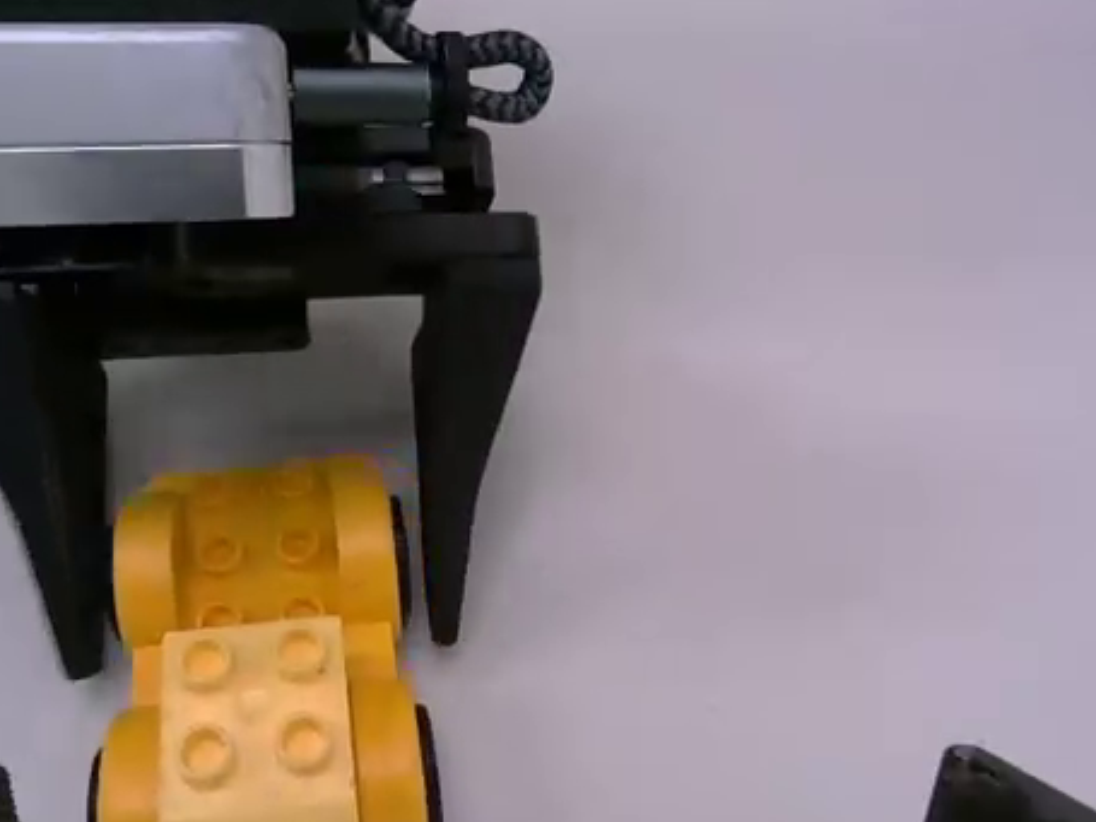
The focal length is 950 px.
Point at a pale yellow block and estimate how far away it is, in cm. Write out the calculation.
Pixel: (258, 796)
Edge pixels: (159, 791), (353, 770)
Span in the image = √((353 - 159)² + (791 - 770)²) = 195 px
Real span ≈ 3.2 cm
Depth = focal length × real span / span in the image = 950 × 3.2 / 195 = 15.6 cm
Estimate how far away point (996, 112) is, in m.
0.345
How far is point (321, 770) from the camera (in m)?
0.158
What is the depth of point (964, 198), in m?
0.316
